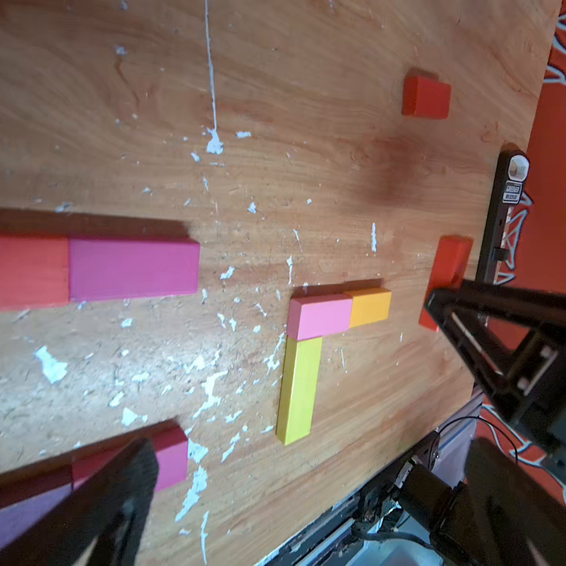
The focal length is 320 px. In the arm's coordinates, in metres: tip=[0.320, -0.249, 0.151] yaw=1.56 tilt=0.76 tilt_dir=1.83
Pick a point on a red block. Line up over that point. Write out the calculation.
Red block: at (425, 97)
Where the gripper would land: (160, 315)
Offset right in the image ≈ 0.240 m
Offset up in the image ≈ 0.137 m
Image right, in the arm's axes = (cos(yaw), sin(yaw)) = (cos(1.56), sin(1.56)) = (0.011, 1.000)
Image up, in the arm's axes = (-sin(yaw), cos(yaw)) = (-1.000, 0.011)
Move = offset right × image right + offset up × image up = 0.240 × (0.011, 1.000) + 0.137 × (-1.000, 0.011) = (-0.134, 0.242) m
New position = tip + move = (0.320, -0.249) + (-0.134, 0.242) = (0.186, -0.007) m
Distance to move = √((-0.134)² + 0.242²) = 0.277 m
Lined up to begin with (within 0.02 m)? 0.277 ≥ 0.02, so no
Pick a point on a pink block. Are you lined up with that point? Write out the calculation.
Pink block: at (318, 315)
Where the gripper would land: (160, 315)
Offset right in the image ≈ 0.114 m
Offset up in the image ≈ -0.028 m
Image right, in the arm's axes = (cos(yaw), sin(yaw)) = (cos(1.56), sin(1.56)) = (0.011, 1.000)
Image up, in the arm's axes = (-sin(yaw), cos(yaw)) = (-1.000, 0.011)
Move = offset right × image right + offset up × image up = 0.114 × (0.011, 1.000) + (-0.028) × (-1.000, 0.011) = (0.029, 0.114) m
New position = tip + move = (0.320, -0.249) + (0.029, 0.114) = (0.349, -0.135) m
Distance to move = √(0.029² + 0.114²) = 0.118 m
Lined up (within 0.02 m)? 0.118 ≥ 0.02, so no
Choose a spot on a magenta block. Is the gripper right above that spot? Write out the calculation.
Magenta block: at (113, 268)
Where the gripper would land: (160, 315)
Offset right in the image ≈ -0.022 m
Offset up in the image ≈ 0.034 m
Image right, in the arm's axes = (cos(yaw), sin(yaw)) = (cos(1.56), sin(1.56)) = (0.011, 1.000)
Image up, in the arm's axes = (-sin(yaw), cos(yaw)) = (-1.000, 0.011)
Move = offset right × image right + offset up × image up = -0.022 × (0.011, 1.000) + 0.034 × (-1.000, 0.011) = (-0.034, -0.022) m
New position = tip + move = (0.320, -0.249) + (-0.034, -0.022) = (0.286, -0.271) m
Distance to move = √((-0.034)² + (-0.022)²) = 0.040 m
Lined up (within 0.02 m)? 0.040 ≥ 0.02, so no
